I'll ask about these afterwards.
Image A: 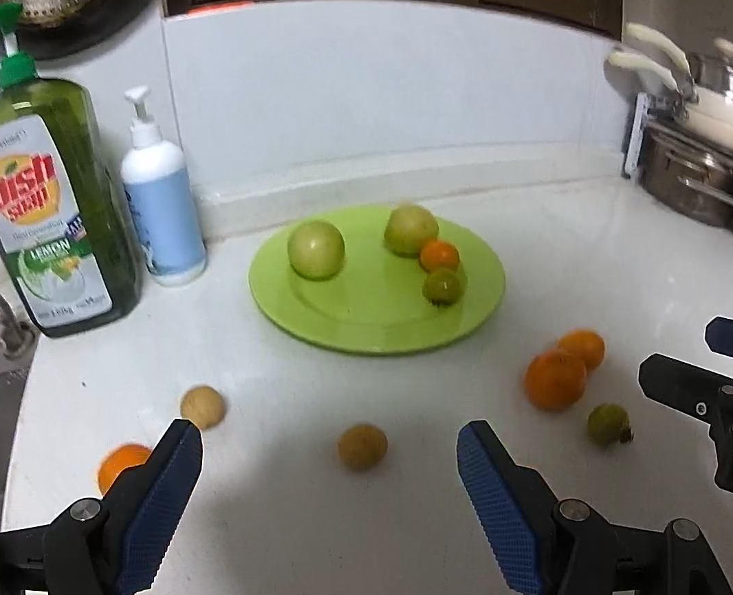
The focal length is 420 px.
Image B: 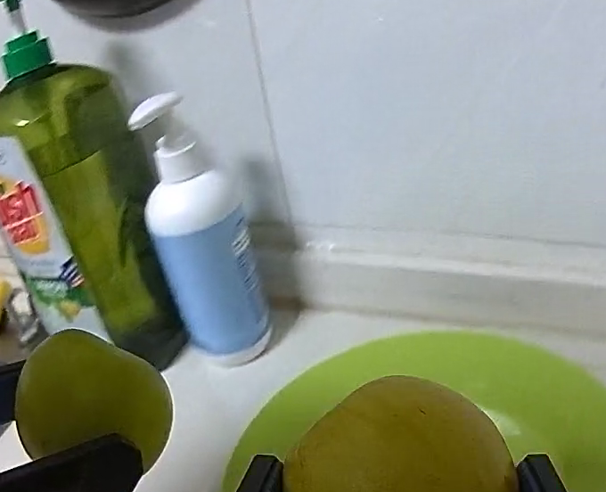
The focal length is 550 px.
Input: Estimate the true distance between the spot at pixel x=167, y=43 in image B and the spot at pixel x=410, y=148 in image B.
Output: Straight line: 19.0 centimeters.
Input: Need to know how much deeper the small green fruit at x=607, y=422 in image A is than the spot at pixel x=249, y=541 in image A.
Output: Something like 3.9 centimeters.
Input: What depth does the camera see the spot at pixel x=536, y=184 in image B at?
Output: It's 31.5 centimeters away.
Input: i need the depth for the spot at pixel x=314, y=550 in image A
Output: Somewhere near 18.7 centimeters.
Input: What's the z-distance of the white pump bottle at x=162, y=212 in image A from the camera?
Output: Maybe 32.8 centimeters.
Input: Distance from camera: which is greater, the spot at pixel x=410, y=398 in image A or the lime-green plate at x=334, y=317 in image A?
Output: The lime-green plate at x=334, y=317 in image A, I'd say.
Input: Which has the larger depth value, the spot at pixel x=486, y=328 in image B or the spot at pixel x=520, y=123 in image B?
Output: The farther one is the spot at pixel x=486, y=328 in image B.
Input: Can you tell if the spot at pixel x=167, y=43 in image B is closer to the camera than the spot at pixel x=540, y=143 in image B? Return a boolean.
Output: False
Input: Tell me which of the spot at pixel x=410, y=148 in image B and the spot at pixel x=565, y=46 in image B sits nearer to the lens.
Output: Should be the spot at pixel x=565, y=46 in image B.
